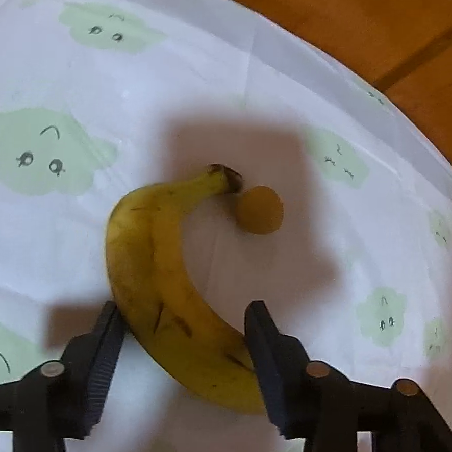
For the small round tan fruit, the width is 3 cm.
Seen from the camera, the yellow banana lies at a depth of 11 cm.
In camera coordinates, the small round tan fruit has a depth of 15 cm.
